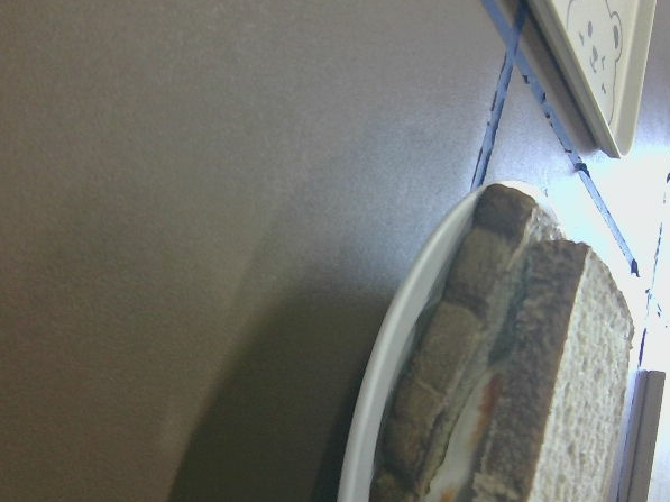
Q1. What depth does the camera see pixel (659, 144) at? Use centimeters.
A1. Looks like 53.3 cm.

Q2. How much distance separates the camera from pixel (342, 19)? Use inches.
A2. Approximately 6.5 in.

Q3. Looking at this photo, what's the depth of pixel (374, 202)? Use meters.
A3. It's about 0.182 m away.

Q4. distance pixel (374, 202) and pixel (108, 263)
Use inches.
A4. 3.8 in or so.

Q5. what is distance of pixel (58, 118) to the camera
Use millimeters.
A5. Pixel (58, 118) sits about 105 mm away.

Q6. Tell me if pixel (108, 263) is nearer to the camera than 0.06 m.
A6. no

